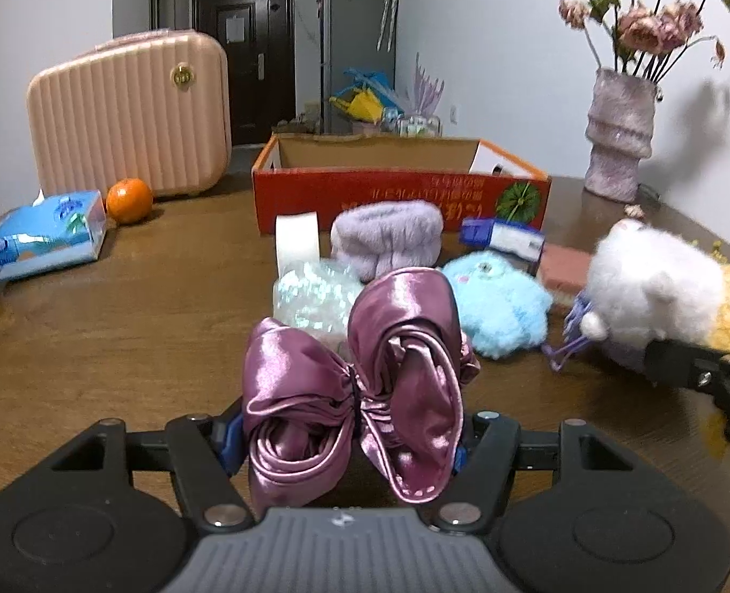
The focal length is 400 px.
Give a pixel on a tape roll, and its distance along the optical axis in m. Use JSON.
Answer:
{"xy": [297, 236], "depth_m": 0.279}

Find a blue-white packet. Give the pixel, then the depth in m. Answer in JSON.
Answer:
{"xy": [502, 236], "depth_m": 0.312}

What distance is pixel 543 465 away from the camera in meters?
0.094

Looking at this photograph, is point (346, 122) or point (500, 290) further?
point (346, 122)

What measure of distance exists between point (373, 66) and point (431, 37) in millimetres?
857

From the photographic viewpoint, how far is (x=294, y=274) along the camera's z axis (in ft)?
0.740

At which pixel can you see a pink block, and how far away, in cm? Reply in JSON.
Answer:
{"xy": [564, 265], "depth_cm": 30.5}

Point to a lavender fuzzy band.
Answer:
(387,241)

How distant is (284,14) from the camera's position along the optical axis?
12.080 ft

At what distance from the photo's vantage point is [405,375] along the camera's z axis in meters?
0.107

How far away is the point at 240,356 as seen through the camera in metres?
0.249

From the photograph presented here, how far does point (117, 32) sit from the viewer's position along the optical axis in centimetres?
184.7

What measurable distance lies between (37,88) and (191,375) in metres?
0.501

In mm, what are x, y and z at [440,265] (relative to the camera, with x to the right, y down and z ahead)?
(69, -29, 362)

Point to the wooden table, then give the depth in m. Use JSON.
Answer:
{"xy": [132, 343], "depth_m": 0.251}

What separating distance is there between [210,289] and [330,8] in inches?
115.54

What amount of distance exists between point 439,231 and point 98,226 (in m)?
0.371

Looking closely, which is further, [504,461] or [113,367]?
[113,367]

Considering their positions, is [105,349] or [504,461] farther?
[105,349]

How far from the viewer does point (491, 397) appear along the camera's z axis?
0.738ft

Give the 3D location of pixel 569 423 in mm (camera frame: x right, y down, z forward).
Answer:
(55, 34, 94)

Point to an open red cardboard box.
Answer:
[400,193]

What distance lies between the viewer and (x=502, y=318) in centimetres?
24.5
